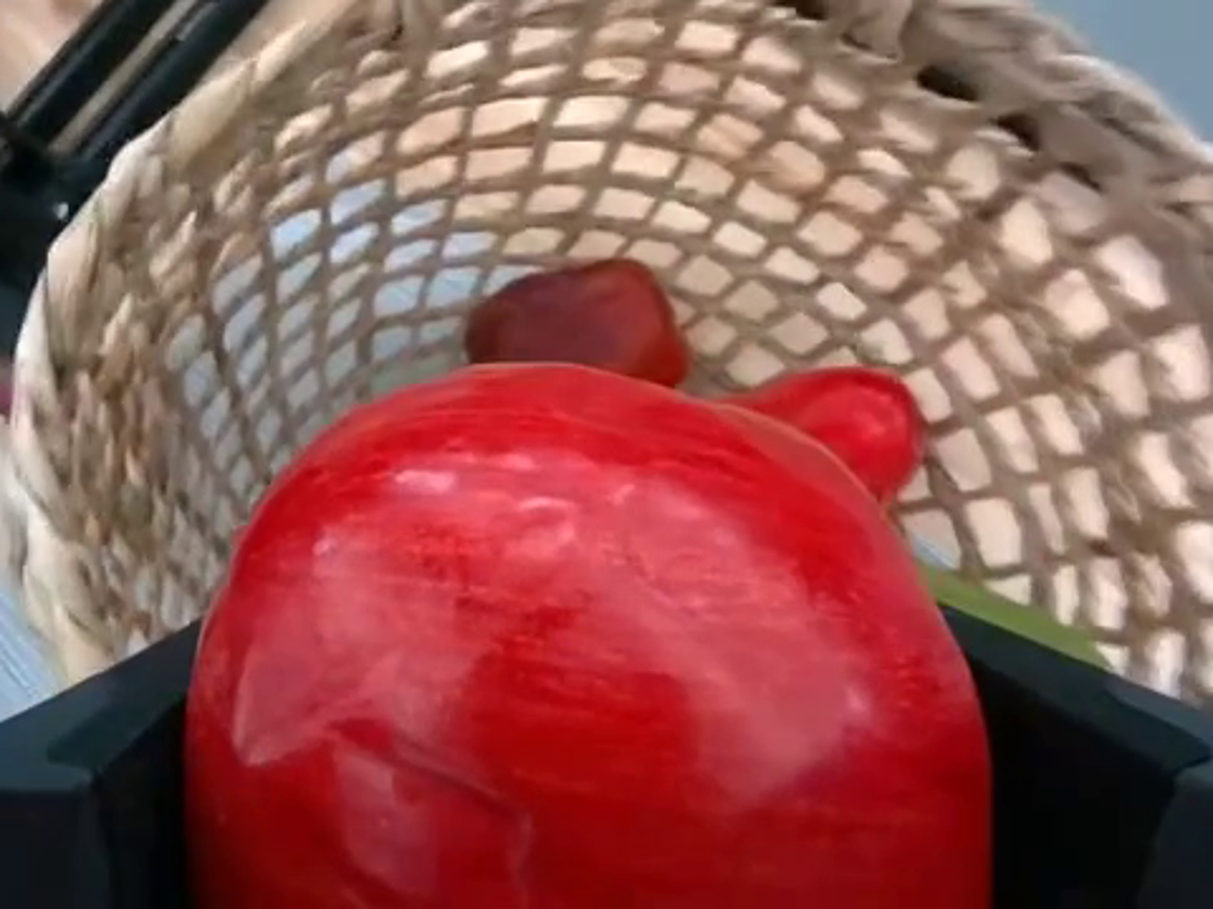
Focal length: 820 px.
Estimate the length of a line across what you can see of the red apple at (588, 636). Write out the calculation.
Physical size: about 6.7 cm
Opposite edges: (203, 636), (951, 636)
Apparent size = 951 - 203 = 748 px
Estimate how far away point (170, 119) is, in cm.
16.8
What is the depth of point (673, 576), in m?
0.065
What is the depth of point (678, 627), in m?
0.064
